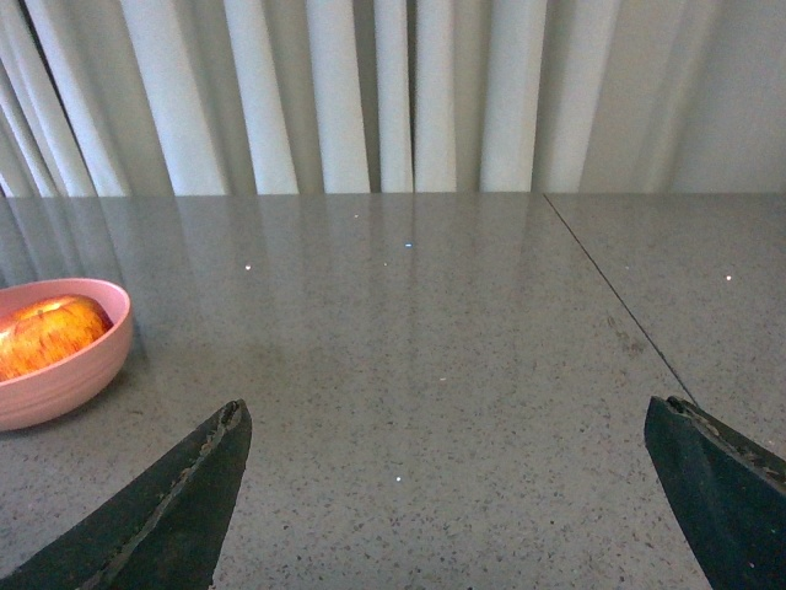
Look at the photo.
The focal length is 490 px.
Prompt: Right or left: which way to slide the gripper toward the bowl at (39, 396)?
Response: left

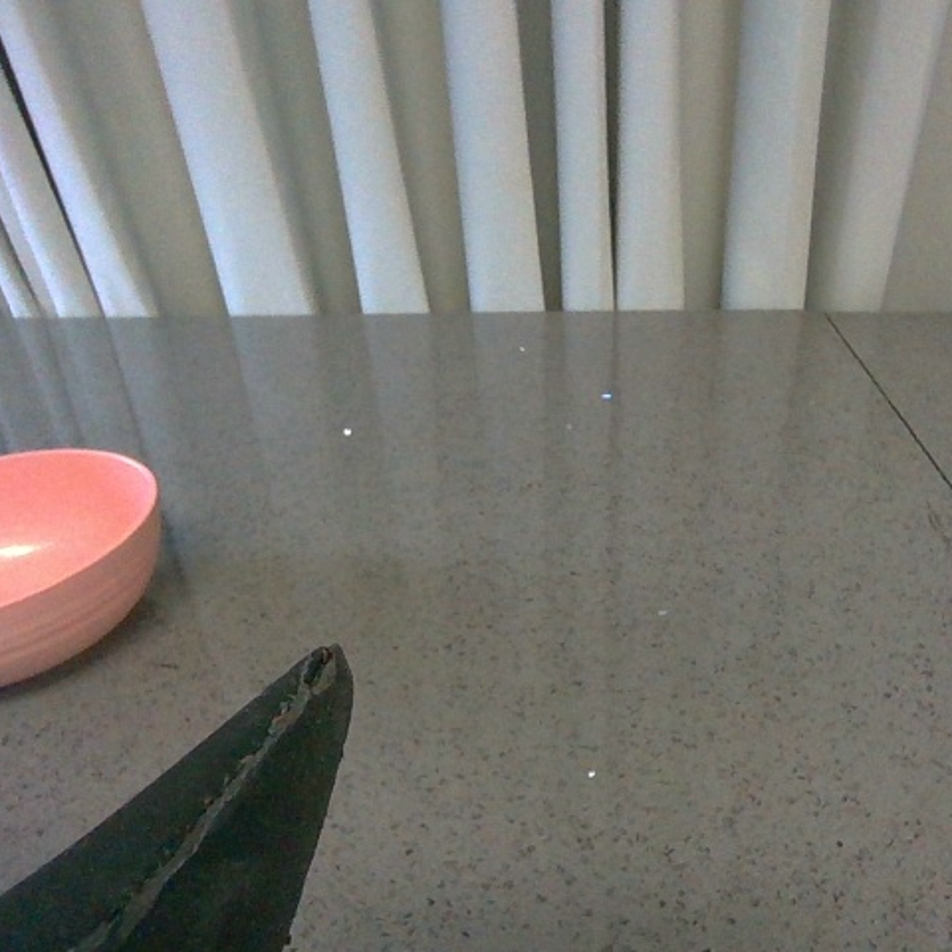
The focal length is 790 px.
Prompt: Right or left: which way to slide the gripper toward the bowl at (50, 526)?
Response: left

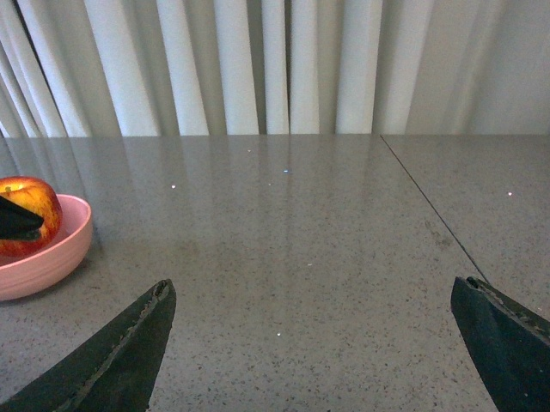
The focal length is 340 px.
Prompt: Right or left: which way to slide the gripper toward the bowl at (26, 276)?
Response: left

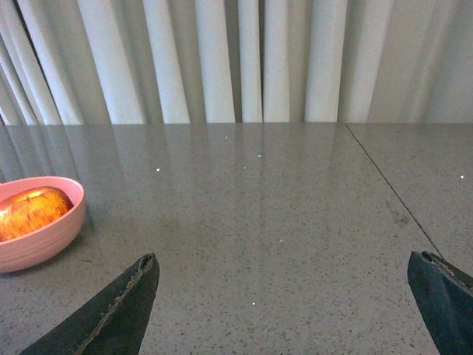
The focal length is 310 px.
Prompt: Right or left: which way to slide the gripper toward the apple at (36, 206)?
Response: left

